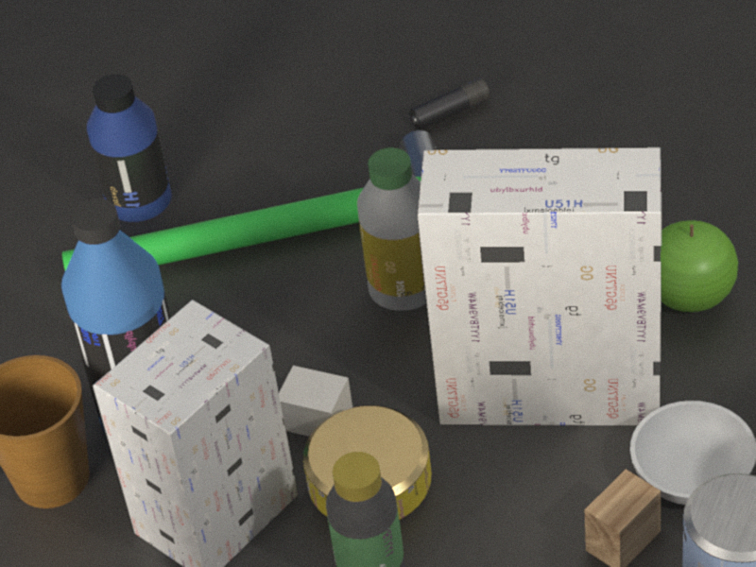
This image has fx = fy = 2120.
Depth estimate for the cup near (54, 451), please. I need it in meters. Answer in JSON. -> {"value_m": 1.42}
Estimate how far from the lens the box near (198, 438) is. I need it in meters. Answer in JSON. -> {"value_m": 1.33}
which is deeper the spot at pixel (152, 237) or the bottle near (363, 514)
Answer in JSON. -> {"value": "spot at pixel (152, 237)"}
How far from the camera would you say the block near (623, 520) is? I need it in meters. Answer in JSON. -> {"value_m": 1.36}
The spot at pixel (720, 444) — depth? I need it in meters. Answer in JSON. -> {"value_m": 1.44}
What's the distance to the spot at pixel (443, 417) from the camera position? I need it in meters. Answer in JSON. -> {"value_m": 1.48}
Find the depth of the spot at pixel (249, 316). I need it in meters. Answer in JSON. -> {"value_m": 1.58}
